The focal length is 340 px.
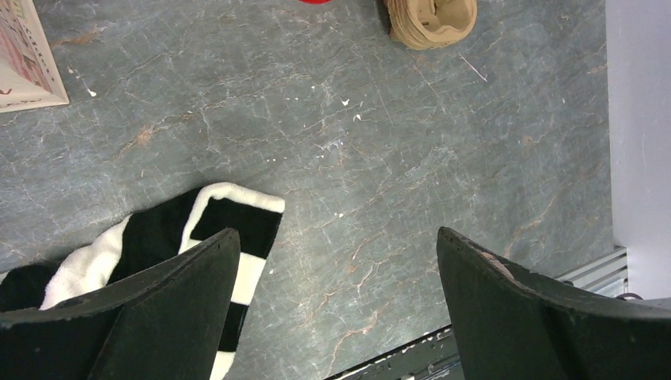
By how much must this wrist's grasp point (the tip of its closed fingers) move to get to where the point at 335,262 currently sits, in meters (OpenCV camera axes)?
(-0.006, 0.073, 0.292)

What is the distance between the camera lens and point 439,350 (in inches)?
20.74

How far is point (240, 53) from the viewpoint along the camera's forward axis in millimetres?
377

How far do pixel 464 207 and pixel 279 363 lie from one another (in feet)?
1.134

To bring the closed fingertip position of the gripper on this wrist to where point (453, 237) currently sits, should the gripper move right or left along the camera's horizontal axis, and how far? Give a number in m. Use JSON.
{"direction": "right", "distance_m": 0.043}

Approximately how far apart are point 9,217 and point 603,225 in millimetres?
935

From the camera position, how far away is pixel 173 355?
0.089m

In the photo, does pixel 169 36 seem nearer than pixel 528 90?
Yes

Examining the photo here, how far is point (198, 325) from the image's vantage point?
10.3 cm

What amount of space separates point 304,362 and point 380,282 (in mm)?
142

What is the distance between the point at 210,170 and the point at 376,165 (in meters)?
0.210

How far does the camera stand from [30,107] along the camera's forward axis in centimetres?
29.6

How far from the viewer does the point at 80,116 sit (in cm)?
31.7

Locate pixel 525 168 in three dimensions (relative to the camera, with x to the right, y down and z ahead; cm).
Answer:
(32.1, -4.0, 59.1)

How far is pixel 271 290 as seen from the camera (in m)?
0.406

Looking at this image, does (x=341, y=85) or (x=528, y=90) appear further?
(x=528, y=90)

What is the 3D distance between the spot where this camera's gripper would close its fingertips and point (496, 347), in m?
0.076

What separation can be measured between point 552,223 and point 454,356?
1.009ft

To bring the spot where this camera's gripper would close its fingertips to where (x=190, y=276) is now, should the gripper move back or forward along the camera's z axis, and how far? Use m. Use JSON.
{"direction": "back", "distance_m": 0.051}

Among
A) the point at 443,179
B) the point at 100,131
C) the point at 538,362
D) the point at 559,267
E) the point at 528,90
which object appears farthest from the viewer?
the point at 559,267

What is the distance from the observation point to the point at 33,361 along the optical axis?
0.170 ft

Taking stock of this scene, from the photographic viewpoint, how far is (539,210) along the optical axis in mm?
613

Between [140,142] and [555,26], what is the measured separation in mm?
687

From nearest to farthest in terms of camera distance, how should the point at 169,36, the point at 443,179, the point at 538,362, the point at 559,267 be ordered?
the point at 538,362 < the point at 169,36 < the point at 443,179 < the point at 559,267

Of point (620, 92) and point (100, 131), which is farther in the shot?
point (620, 92)

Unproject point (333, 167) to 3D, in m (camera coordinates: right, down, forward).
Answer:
(-0.009, -0.030, 0.433)

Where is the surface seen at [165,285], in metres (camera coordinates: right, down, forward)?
(-0.044, 0.024, 0.085)
